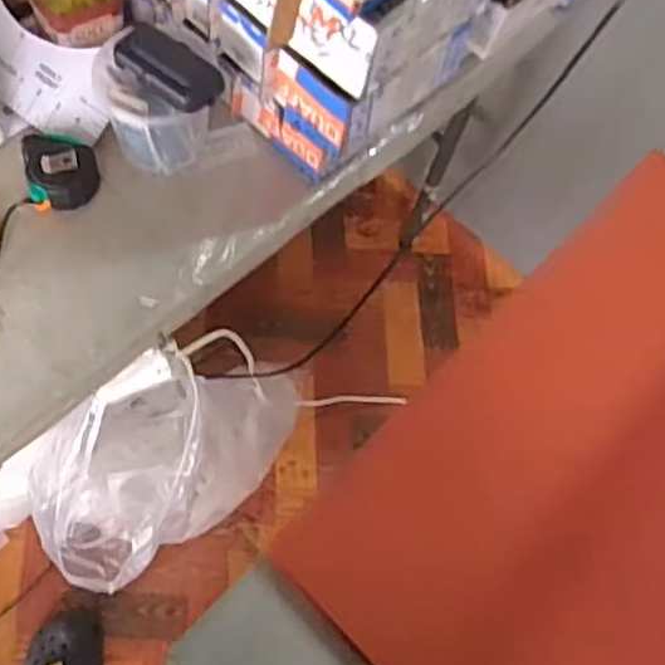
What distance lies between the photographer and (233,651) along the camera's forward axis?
49.9 centimetres

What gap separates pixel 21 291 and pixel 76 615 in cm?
78.1

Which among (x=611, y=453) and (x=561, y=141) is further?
(x=561, y=141)

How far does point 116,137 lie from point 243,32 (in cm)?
17.5

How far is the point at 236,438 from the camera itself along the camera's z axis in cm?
117.1

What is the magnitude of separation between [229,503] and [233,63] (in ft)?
2.291

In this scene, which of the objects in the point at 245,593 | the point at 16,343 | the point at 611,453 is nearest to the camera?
the point at 245,593

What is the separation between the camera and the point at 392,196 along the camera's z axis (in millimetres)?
1733

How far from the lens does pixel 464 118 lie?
128.9 cm

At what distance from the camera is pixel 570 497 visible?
1.942 ft

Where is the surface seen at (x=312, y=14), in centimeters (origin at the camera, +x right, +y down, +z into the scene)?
(-1.7, -25.2, 60.0)

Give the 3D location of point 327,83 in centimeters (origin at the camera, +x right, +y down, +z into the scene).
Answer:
(-0.5, -20.9, 64.1)

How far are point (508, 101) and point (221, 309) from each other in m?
0.700

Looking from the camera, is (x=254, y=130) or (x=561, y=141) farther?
(x=561, y=141)

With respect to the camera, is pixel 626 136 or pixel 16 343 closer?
pixel 16 343

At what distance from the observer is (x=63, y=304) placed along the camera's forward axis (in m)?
0.695

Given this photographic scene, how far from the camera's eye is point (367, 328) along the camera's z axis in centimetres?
160.5

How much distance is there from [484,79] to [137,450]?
735mm

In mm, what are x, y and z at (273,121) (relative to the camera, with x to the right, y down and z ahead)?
(-61, -214, 769)

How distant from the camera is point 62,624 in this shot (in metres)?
1.259

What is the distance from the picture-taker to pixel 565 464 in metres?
0.592

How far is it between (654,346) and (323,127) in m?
0.317

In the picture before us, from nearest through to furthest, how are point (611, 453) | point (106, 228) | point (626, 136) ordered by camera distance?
point (611, 453)
point (106, 228)
point (626, 136)
